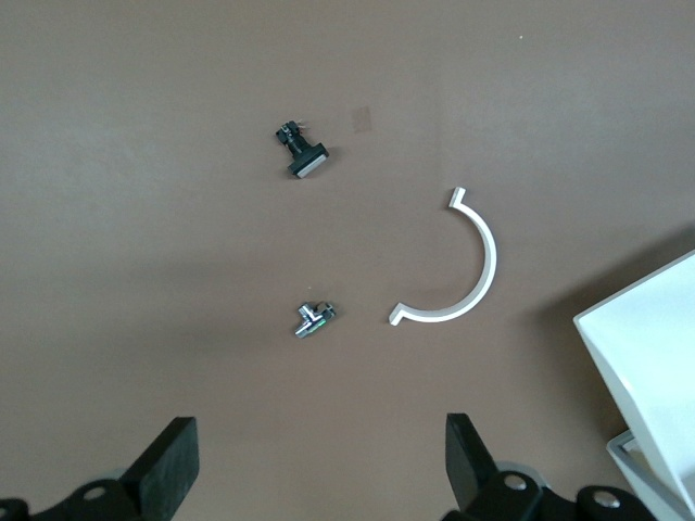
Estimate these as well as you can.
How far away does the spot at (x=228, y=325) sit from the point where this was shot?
564 mm
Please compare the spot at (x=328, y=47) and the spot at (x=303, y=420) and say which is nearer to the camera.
The spot at (x=328, y=47)
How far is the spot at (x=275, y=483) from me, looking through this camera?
606 mm
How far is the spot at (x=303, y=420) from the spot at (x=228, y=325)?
170 mm
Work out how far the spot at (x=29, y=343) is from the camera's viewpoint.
568 mm
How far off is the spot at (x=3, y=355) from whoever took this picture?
571 mm
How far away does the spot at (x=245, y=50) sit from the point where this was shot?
503 mm
